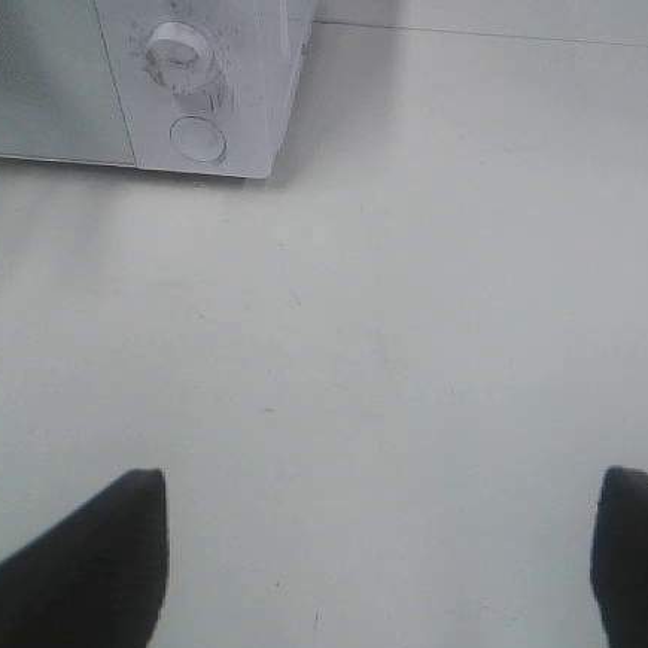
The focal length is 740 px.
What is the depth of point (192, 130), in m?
0.489
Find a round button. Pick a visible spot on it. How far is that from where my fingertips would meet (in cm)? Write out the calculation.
Where the fingertips would meet: at (385, 522), depth ~ 12.0 cm
Round button: at (197, 137), depth ~ 49.3 cm
Ahead = object depth - fingertip depth = 49.3 - 12.0 = 37.3 cm
Right of the fingertips ~ -12.3 cm
Down from the fingertips ~ -15.7 cm
Distance = sqrt(ahead**2 + right**2 + down**2) = sqrt(37.3**2 + (-12.3)**2 + (-15.7)**2) = 42.3 cm
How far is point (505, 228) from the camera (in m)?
0.520
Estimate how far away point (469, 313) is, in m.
0.468
